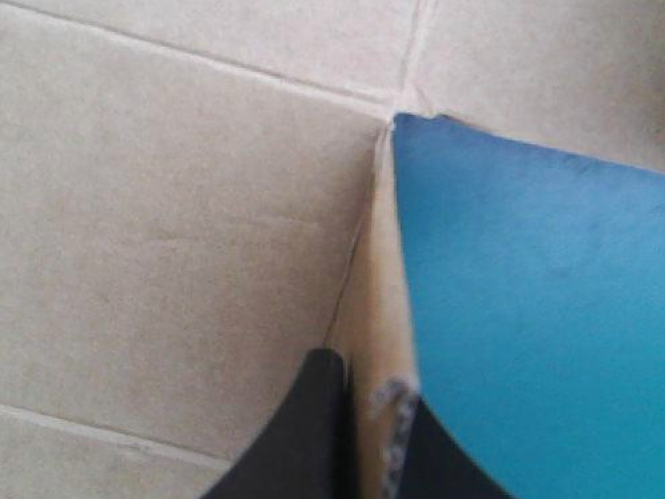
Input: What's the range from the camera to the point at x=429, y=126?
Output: 167mm
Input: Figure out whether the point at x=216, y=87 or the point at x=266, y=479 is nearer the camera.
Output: The point at x=266, y=479
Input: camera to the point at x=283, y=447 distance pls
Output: 86mm
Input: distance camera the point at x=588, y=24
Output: 160mm
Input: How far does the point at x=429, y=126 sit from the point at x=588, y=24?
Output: 45mm
